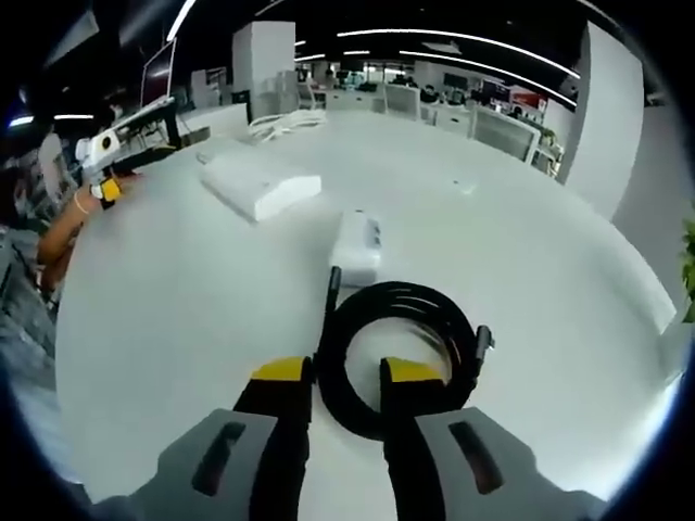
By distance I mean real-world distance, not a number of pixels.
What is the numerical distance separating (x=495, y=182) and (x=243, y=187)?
1.427 feet

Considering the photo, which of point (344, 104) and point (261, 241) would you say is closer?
point (261, 241)

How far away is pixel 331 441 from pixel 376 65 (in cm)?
542.1

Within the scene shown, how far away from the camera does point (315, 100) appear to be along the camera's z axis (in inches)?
107.33

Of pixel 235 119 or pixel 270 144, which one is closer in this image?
pixel 270 144

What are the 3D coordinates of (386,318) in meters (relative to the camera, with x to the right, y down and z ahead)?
(0.027, 0.040, 0.150)

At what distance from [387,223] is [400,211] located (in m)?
0.03

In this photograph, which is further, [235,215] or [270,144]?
[270,144]

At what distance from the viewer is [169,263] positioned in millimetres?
186

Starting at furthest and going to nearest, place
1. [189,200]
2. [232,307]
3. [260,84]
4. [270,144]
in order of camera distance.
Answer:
[260,84]
[270,144]
[189,200]
[232,307]

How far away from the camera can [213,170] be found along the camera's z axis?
30.0 cm

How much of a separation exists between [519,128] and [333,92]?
8.205 ft

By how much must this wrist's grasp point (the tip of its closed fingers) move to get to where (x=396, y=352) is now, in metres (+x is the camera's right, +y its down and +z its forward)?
(0.021, 0.004, 0.007)

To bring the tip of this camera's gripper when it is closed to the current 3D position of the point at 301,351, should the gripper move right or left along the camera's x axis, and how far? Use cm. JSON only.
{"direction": "left", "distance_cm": 4.0}

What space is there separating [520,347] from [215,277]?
26.1 centimetres

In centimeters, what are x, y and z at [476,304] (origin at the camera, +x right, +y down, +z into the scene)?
(10.5, 3.7, 16.2)

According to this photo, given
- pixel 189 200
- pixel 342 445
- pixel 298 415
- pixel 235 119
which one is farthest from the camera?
pixel 235 119

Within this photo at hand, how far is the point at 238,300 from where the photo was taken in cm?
16.4

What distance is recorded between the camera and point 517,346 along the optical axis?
0.431 feet

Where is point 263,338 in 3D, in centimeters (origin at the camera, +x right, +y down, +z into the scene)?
(-5.7, 5.4, 14.4)

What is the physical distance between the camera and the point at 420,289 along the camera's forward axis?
5.70 inches

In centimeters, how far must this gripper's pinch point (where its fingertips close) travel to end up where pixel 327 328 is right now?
2.7

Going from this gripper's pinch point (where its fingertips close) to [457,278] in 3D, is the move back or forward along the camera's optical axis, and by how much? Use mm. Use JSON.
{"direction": "forward", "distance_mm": 54}

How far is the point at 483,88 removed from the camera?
295.4 centimetres

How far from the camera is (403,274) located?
0.18 m

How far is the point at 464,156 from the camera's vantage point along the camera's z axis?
0.47m

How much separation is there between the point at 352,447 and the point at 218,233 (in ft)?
0.76
